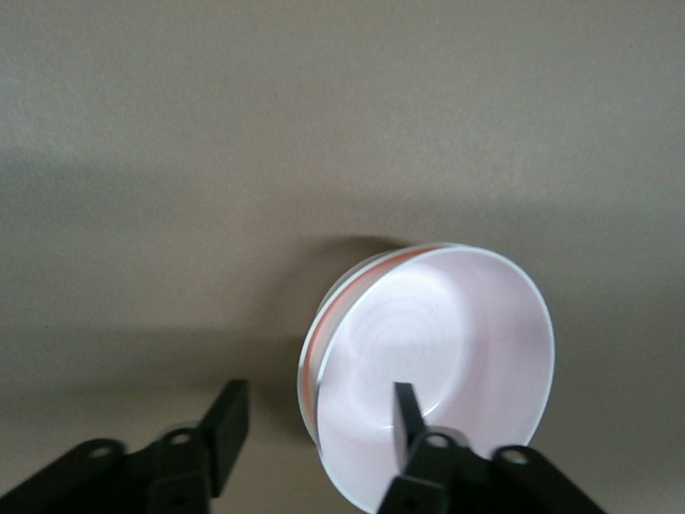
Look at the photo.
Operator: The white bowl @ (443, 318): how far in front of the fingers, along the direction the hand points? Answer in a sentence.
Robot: The white bowl @ (443, 318) lies ahead of the gripper tips, along the gripper axis, by 5 centimetres.
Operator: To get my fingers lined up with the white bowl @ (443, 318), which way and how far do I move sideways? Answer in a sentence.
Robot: The left/right gap between the gripper fingers and the white bowl @ (443, 318) measures 6 centimetres to the right.
